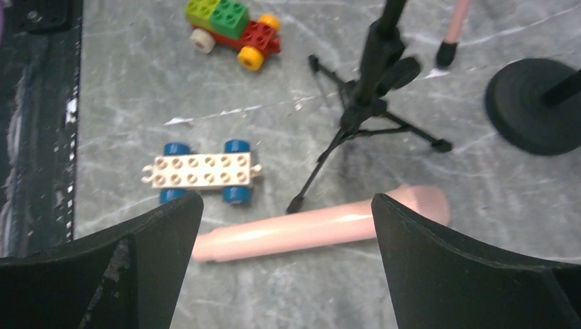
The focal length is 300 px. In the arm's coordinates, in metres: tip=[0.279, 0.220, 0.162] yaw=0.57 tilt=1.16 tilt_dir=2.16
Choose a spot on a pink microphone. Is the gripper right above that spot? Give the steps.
Pink microphone: pixel (309, 229)
Going straight down, the gripper lands at: (296, 224)
Offset right in the picture: about 0.011 m
Offset up in the picture: about -0.005 m
Picture right, in the arm's axes = (cos(yaw), sin(yaw)) = (cos(0.57), sin(0.57)) = (0.842, 0.540)
Picture up, in the arm's axes = (-sin(yaw), cos(yaw)) = (-0.540, 0.842)
Move = offset right * picture right + offset up * picture up = 0.011 * (0.842, 0.540) + (-0.005) * (-0.540, 0.842) = (0.012, 0.002) m
Goal = tip + move = (0.279, 0.220) + (0.012, 0.002) = (0.291, 0.222) m
Distance to move = sqrt(0.012^2 + 0.002^2) = 0.012 m
Lined up (within 0.02 m)? 0.012 < 0.02, so yes
